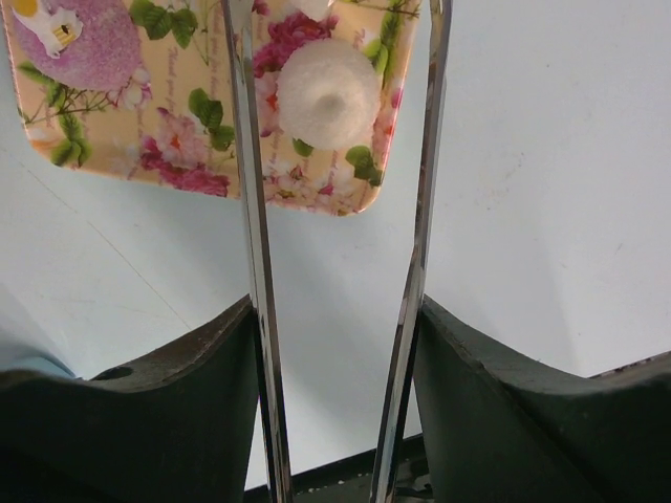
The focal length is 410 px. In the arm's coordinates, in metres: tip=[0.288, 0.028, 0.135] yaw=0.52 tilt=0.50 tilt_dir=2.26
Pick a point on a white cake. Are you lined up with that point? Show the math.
White cake: pixel (327, 92)
Spot straight below the gripper: (354, 214)
Error right in the picture: about -0.013 m
Error up in the picture: about 0.068 m
Picture right, in the arm's axes = (cos(yaw), sin(yaw)) = (cos(0.52), sin(0.52)) = (0.868, 0.497)
Picture up, in the arm's axes = (-sin(yaw), cos(yaw)) = (-0.497, 0.868)
Move = error right * picture right + error up * picture up = -0.013 * (0.868, 0.497) + 0.068 * (-0.497, 0.868) = (-0.045, 0.053) m
New position = tip + move = (0.288, 0.028) + (-0.045, 0.053) = (0.243, 0.081) m
Length of the move = sqrt((-0.045)^2 + 0.053^2) = 0.070 m
Lined up (within 0.02 m)? 0.070 >= 0.02, so no
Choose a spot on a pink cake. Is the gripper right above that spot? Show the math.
Pink cake: pixel (79, 41)
Spot straight below the gripper: (354, 214)
Error right in the picture: about -0.134 m
Error up in the picture: about 0.093 m
Picture right, in the arm's axes = (cos(yaw), sin(yaw)) = (cos(0.52), sin(0.52)) = (0.868, 0.497)
Picture up, in the arm's axes = (-sin(yaw), cos(yaw)) = (-0.497, 0.868)
Move = error right * picture right + error up * picture up = -0.134 * (0.868, 0.497) + 0.093 * (-0.497, 0.868) = (-0.163, 0.014) m
New position = tip + move = (0.288, 0.028) + (-0.163, 0.014) = (0.125, 0.042) m
Length of the move = sqrt((-0.163)^2 + 0.014^2) = 0.164 m
Lined up (within 0.02 m)? 0.164 >= 0.02, so no
